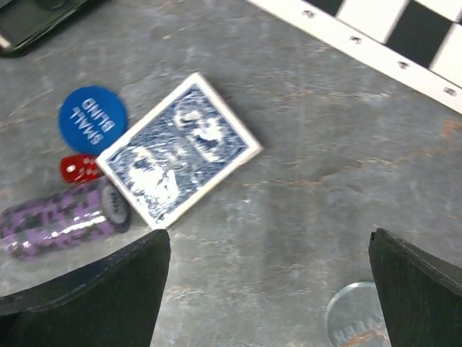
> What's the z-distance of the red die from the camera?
23.5 cm.
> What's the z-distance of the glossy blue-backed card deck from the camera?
22.9 cm.
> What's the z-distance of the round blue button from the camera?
24.5 cm.
